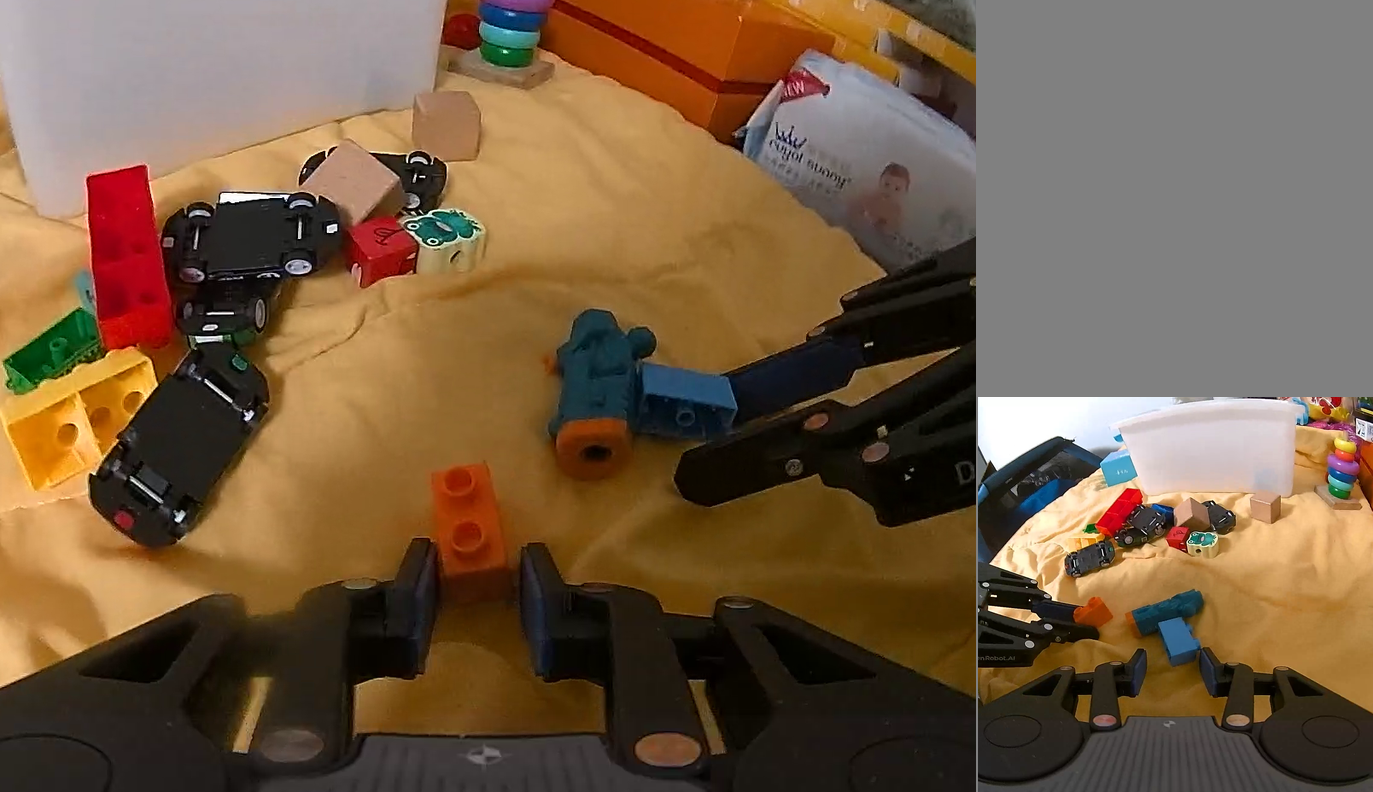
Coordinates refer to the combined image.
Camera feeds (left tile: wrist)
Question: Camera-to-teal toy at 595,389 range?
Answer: The depth is 189 millimetres.

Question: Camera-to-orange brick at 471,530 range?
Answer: The depth is 150 millimetres.

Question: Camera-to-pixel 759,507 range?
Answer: The depth is 183 millimetres.

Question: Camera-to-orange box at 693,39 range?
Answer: The depth is 348 millimetres.

